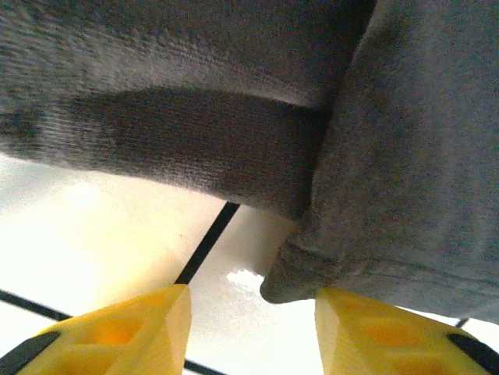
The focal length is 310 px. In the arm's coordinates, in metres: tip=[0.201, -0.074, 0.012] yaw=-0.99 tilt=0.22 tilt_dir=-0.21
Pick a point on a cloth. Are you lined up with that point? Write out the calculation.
Cloth: pixel (338, 116)
Going straight down, the gripper lands at: (249, 291)
Error right in the image: about 0.022 m
Error up in the image: about 0.055 m
Image right, in the arm's axes = (cos(yaw), sin(yaw)) = (cos(-0.99), sin(-0.99)) = (0.549, -0.836)
Image up, in the arm's axes = (-sin(yaw), cos(yaw)) = (0.836, 0.549)
Move = error right * image right + error up * image up = 0.022 * (0.549, -0.836) + 0.055 * (0.836, 0.549) = (0.058, 0.012) m
Goal = tip + move = (0.201, -0.074) + (0.058, 0.012) = (0.259, -0.062) m
Distance to move = sqrt(0.058^2 + 0.012^2) = 0.059 m
Lined up (within 0.02 m)? 0.059 >= 0.02, so no
